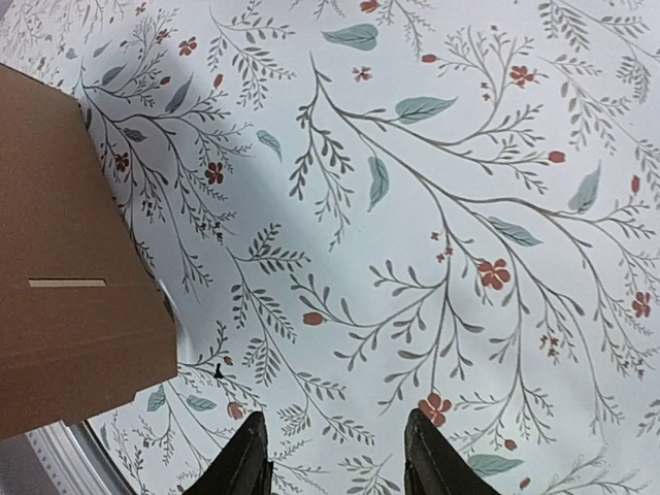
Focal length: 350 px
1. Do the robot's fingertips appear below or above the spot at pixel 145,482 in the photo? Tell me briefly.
In the photo, the robot's fingertips are above the spot at pixel 145,482.
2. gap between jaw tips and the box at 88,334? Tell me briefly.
Looks like 12 cm.
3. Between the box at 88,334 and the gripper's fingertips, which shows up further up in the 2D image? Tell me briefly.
The box at 88,334 is further up in the 2D image.
